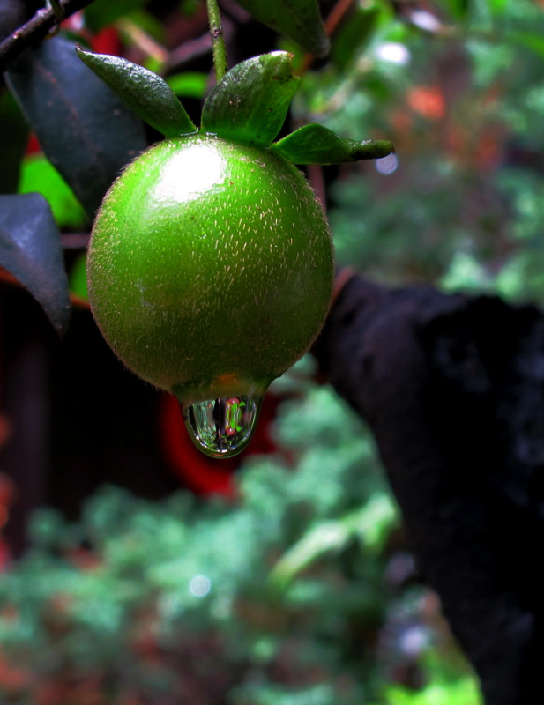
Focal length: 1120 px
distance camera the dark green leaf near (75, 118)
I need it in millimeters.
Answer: 109
